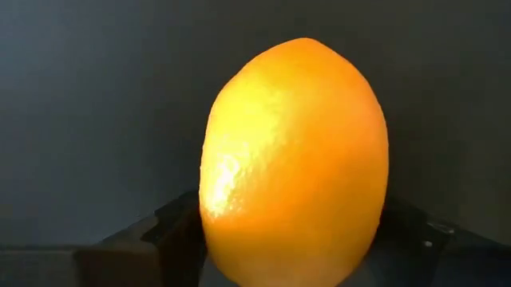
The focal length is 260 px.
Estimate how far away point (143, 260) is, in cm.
5.4
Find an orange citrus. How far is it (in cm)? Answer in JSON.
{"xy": [295, 163], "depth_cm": 6.4}
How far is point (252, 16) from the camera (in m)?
0.102
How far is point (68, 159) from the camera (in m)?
0.115
